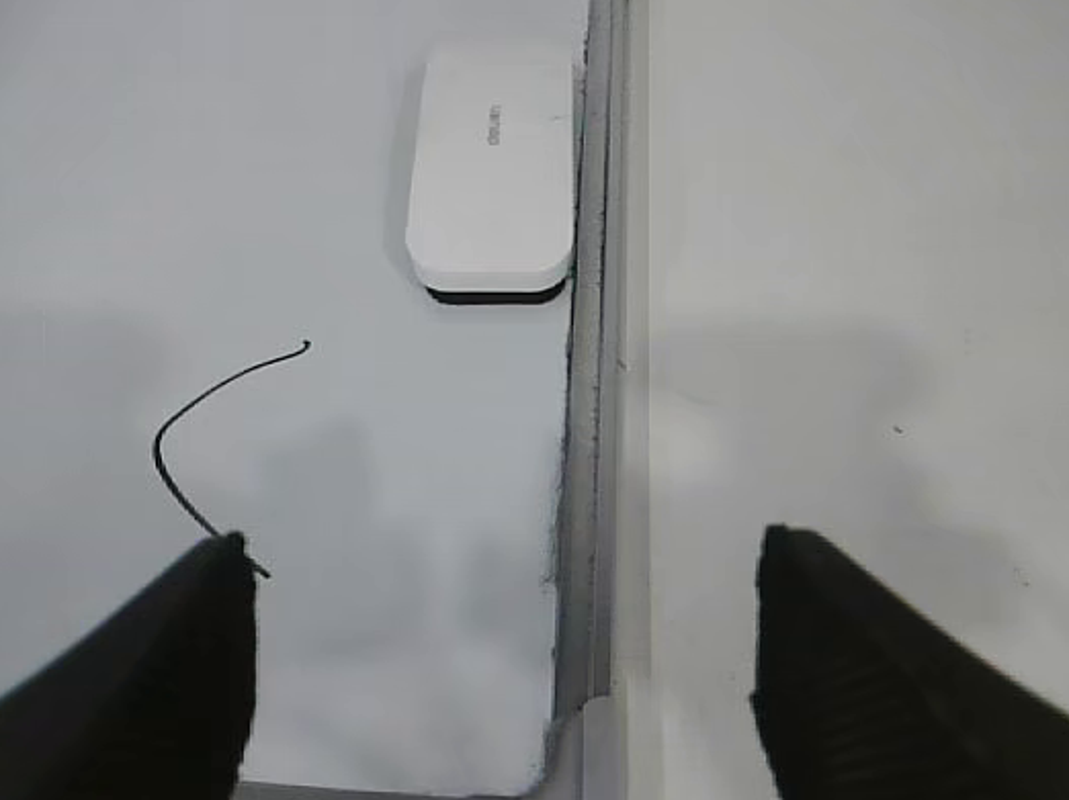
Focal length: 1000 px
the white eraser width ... 6 centimeters
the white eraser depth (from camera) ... 36 centimeters
